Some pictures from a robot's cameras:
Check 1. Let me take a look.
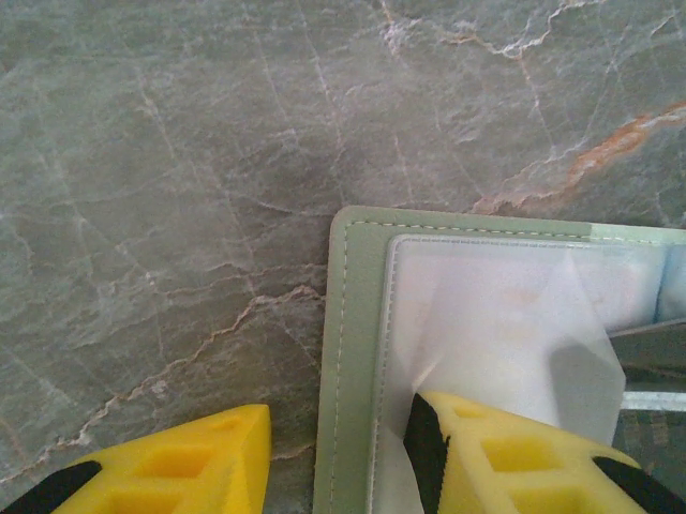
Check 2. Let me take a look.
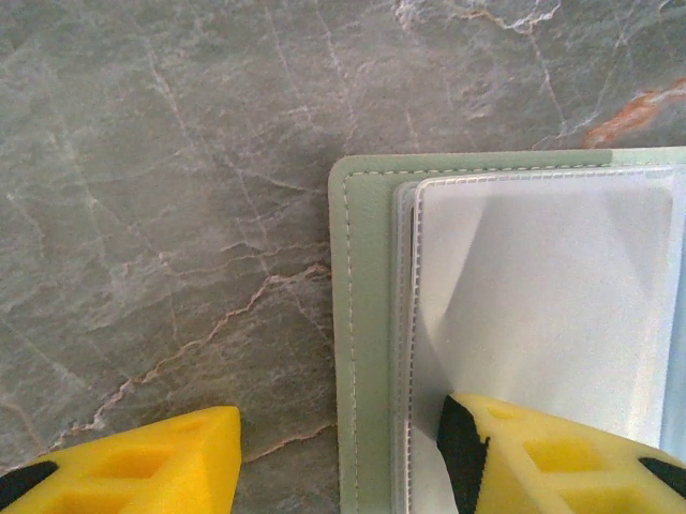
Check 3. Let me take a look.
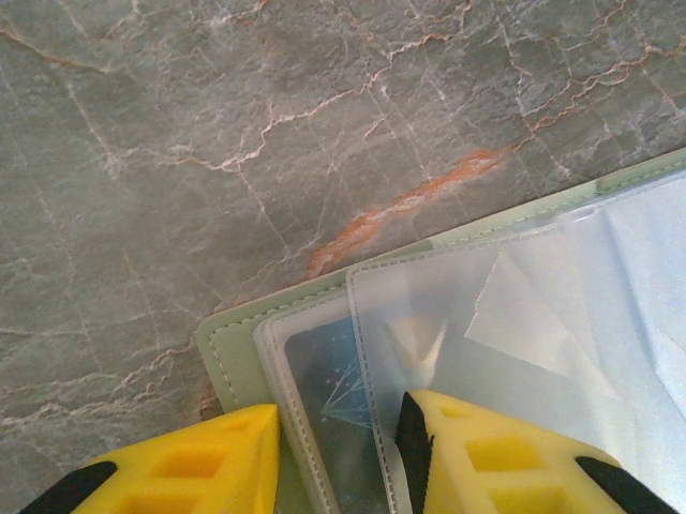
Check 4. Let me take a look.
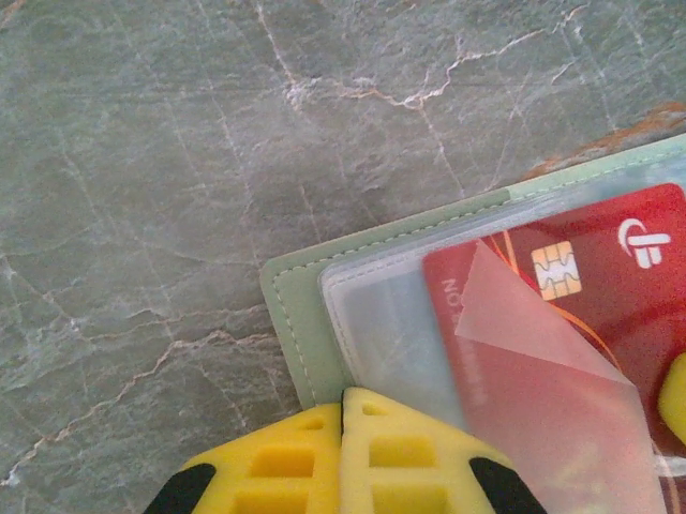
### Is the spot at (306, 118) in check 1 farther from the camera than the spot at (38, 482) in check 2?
Yep

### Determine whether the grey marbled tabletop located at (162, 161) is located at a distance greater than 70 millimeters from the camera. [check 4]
Yep

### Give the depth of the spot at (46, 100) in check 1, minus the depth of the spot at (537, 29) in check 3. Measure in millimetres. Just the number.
-23

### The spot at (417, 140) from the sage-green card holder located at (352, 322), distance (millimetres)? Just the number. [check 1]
42

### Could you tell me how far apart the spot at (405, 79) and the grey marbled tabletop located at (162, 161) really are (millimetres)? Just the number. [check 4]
56

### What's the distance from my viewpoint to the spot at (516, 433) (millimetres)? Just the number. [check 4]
88

